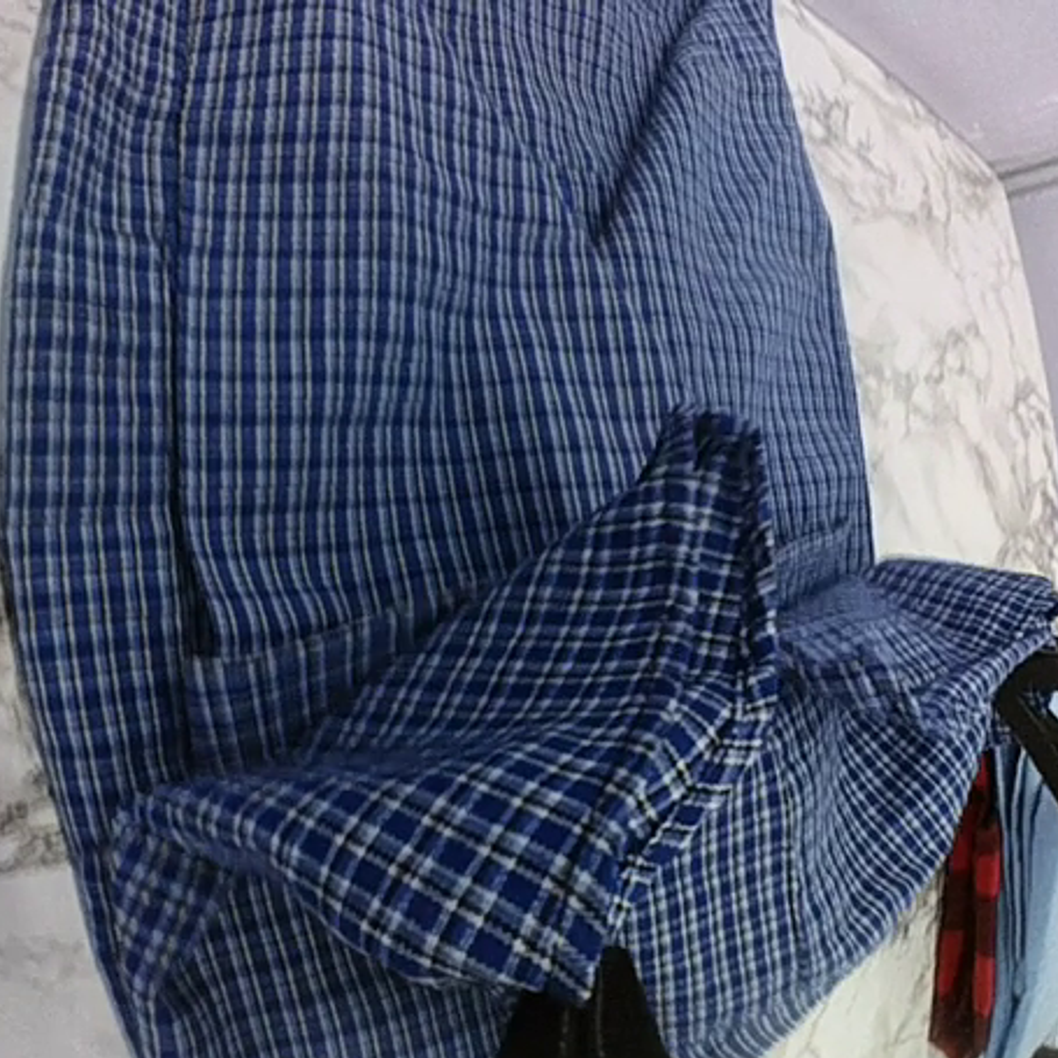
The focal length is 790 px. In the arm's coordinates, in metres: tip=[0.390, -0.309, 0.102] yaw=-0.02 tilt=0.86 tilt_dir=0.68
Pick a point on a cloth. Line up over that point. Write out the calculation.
Cloth: pixel (466, 649)
Where the gripper would land: (311, 840)
Offset right in the picture ≈ 0.017 m
Offset up in the picture ≈ 0.043 m
Picture right, in the arm's axes = (cos(yaw), sin(yaw)) = (cos(-0.02), sin(-0.02)) = (1.000, -0.020)
Picture up, in the arm's axes = (-sin(yaw), cos(yaw)) = (0.020, 1.000)
Move = offset right × picture right + offset up × picture up = 0.017 × (1.000, -0.020) + 0.043 × (0.020, 1.000) = (0.018, 0.043) m
New position = tip + move = (0.390, -0.309) + (0.018, 0.043) = (0.408, -0.266) m
Distance to move = √(0.018² + 0.043²) = 0.047 m
Already lined up (within 0.02 m)? 0.047 ≥ 0.02, so no
